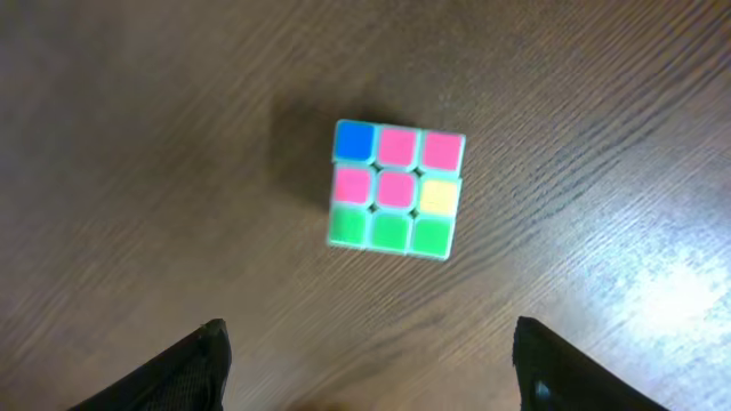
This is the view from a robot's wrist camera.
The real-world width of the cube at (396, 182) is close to 2.2 inches.
